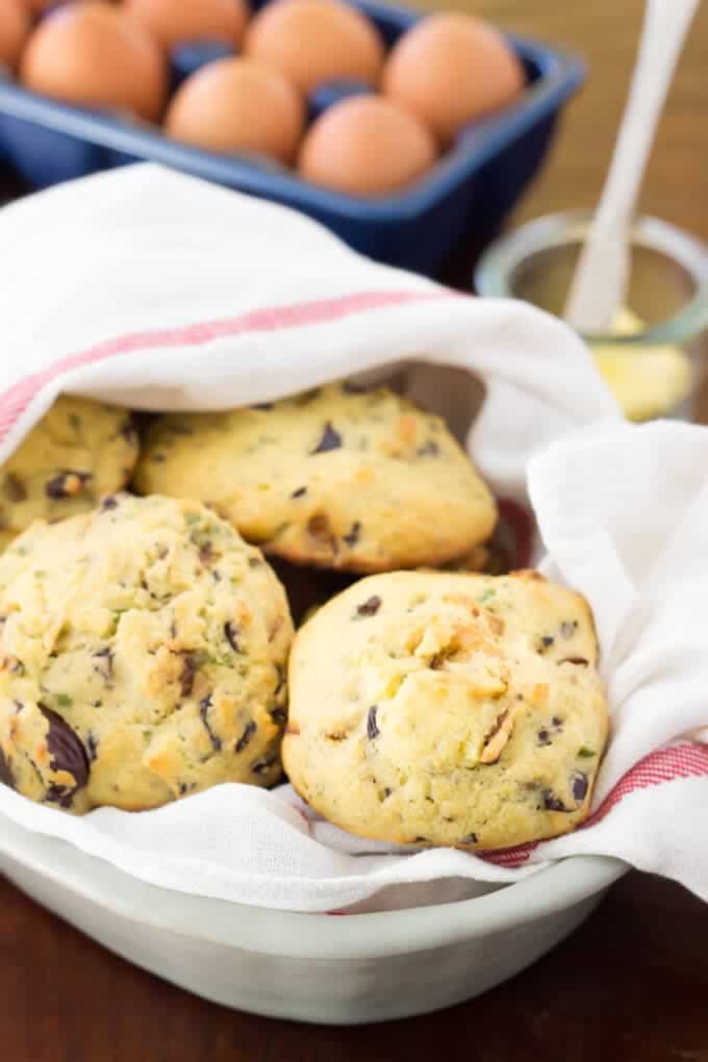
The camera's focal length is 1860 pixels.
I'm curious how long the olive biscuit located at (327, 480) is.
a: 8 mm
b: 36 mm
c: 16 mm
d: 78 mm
d
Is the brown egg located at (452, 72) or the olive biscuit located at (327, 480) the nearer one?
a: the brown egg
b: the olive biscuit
b
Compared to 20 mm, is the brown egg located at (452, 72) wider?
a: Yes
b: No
a
